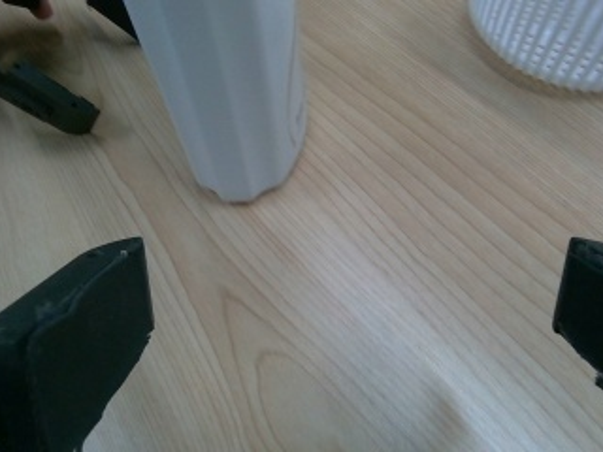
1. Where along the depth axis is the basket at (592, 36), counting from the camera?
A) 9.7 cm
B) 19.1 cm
B)
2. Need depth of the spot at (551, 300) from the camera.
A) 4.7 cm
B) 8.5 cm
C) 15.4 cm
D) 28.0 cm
C)
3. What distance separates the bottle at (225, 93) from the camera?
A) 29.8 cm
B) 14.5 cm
B)
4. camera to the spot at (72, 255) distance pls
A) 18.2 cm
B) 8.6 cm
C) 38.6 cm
A)
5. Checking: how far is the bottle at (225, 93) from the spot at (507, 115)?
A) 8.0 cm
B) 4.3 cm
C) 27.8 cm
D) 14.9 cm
D)
